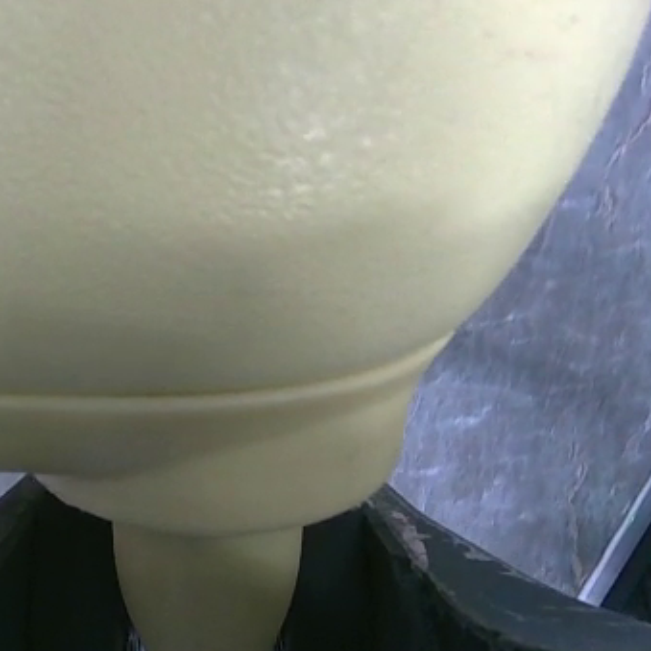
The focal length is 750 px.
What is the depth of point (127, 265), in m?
0.062
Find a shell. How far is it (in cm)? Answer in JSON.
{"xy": [127, 162], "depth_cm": 5.8}
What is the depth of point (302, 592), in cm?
10.5
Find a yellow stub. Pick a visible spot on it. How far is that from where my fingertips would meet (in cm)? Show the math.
Where the fingertips would meet: at (203, 468), depth ~ 14.9 cm
Yellow stub: at (204, 594), depth ~ 9.8 cm
Ahead = object depth - fingertip depth = 9.8 - 14.9 = -5.1 cm
Right of the fingertips ~ 0.1 cm
Down from the fingertips ~ 1.0 cm
Straight-line distance = sqrt(ahead**2 + right**2 + down**2) = sqrt((-5.1)**2 + 0.1**2 + 1.0**2) = 5.2 cm
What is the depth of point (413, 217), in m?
0.064
